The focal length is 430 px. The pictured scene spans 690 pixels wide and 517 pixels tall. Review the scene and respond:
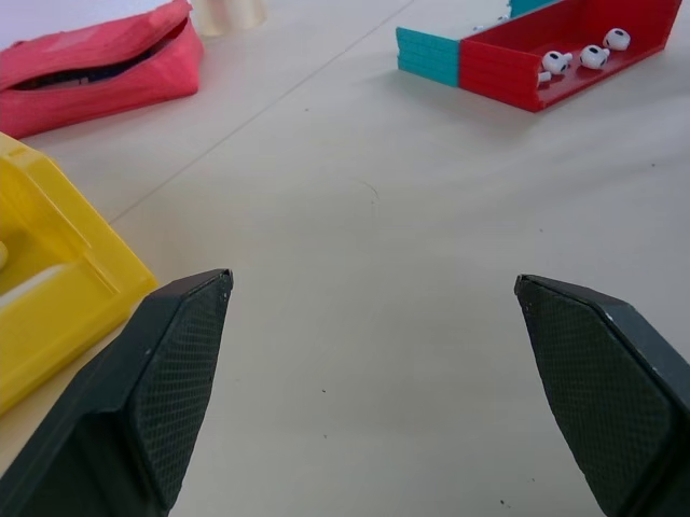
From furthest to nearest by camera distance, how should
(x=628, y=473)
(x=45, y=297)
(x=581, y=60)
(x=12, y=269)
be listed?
(x=581, y=60) > (x=12, y=269) > (x=45, y=297) > (x=628, y=473)

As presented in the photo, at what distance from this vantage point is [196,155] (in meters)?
0.36

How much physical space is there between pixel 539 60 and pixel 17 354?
0.33 meters

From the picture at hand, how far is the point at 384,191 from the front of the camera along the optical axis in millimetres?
264

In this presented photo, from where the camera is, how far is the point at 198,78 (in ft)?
1.51

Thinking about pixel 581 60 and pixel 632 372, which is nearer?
pixel 632 372

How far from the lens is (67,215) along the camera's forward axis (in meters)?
0.20

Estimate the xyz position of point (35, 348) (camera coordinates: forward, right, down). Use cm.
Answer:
(18.3, -13.5, 3.9)

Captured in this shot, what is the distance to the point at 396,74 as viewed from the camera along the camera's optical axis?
1.330 ft

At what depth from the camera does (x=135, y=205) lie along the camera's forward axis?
12.41 inches

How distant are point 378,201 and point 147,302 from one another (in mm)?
195

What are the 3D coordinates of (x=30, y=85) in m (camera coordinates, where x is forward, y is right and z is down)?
(0.414, -0.311, -0.173)

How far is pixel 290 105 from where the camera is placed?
0.41 m

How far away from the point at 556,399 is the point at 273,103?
1.306 feet

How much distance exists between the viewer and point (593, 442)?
70 mm

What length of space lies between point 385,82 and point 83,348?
331mm

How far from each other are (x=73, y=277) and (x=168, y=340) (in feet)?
0.55

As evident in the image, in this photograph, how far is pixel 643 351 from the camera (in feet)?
0.21

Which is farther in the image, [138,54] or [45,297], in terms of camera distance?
[138,54]

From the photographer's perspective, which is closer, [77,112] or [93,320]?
[93,320]

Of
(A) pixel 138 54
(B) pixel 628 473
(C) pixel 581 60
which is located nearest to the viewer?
(B) pixel 628 473

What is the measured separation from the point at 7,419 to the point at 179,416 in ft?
0.56

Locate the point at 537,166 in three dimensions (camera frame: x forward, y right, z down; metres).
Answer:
(0.253, 0.115, -0.056)
